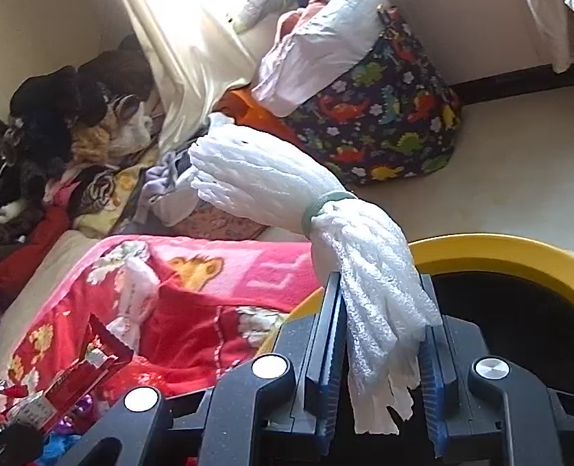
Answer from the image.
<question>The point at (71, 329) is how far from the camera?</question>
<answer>0.69 m</answer>
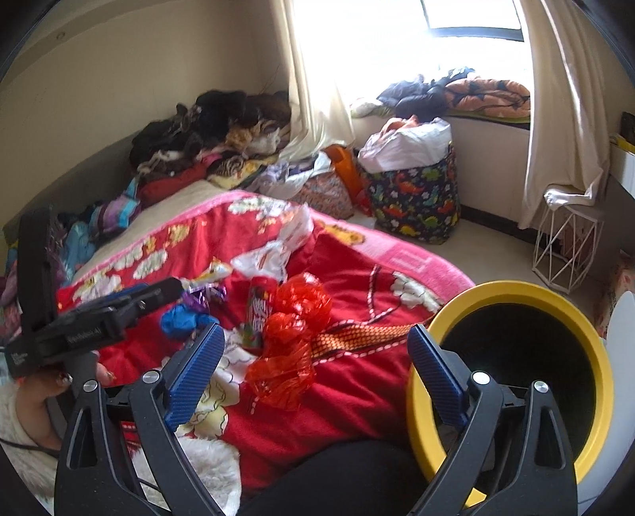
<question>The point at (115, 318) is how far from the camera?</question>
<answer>0.10 m</answer>
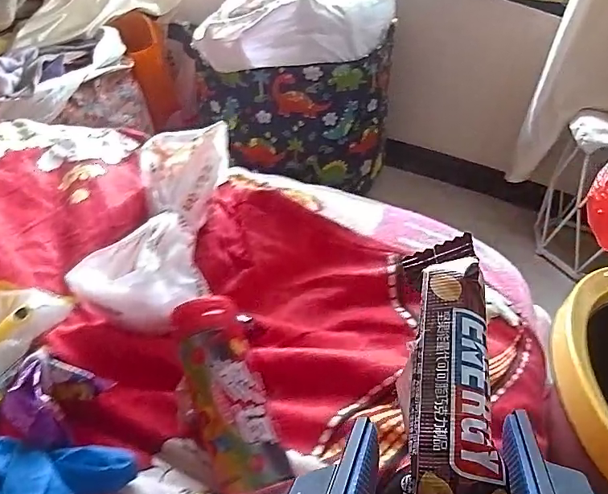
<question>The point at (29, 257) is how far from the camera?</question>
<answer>0.31 m</answer>
